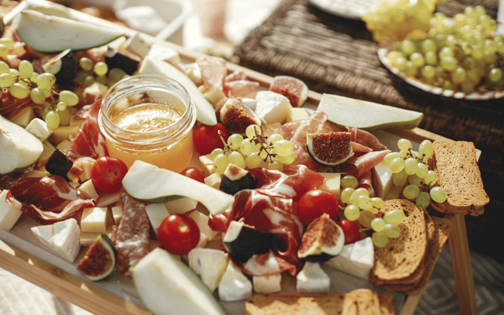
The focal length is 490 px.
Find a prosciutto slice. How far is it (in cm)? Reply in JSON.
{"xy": [48, 198], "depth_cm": 37.6}
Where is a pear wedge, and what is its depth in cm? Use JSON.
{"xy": [367, 114], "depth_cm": 43.3}
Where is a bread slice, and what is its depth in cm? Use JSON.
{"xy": [402, 246], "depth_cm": 34.9}
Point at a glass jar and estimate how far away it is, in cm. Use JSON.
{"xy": [148, 122], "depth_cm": 40.1}
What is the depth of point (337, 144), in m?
0.391
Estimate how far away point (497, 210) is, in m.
0.526
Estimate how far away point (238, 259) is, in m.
0.339
